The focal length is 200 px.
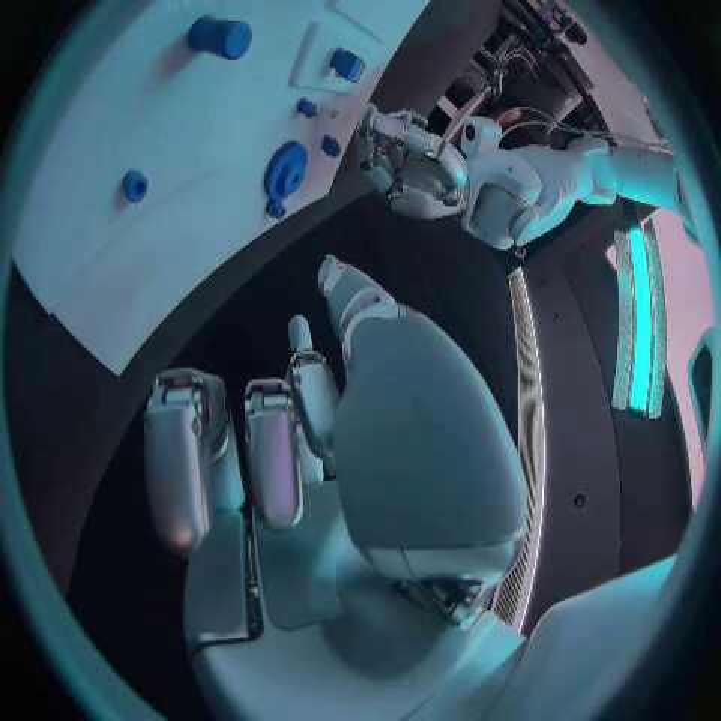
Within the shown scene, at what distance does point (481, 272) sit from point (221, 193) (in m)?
1.837

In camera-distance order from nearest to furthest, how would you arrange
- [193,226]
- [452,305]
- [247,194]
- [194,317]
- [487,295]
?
[193,226]
[247,194]
[194,317]
[452,305]
[487,295]

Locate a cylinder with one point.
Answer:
[223, 36]

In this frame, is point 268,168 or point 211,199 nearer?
point 211,199

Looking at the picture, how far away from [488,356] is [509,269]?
4.811 ft

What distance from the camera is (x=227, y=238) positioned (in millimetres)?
186

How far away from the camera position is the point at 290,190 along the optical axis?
0.201 m

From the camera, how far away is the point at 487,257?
166.2 cm

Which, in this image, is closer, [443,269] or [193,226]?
[193,226]

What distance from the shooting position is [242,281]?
11.44 inches

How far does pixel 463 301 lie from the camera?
1.152m

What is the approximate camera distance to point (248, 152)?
0.429 ft

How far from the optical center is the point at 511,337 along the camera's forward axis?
4.511 feet

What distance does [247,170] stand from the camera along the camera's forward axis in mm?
145

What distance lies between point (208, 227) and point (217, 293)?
0.119m

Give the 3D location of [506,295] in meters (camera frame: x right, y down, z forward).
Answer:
(1.486, -0.515, 1.619)

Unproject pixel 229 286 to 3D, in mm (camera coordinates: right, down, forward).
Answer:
(-192, -91, 266)

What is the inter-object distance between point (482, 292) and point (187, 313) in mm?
1694
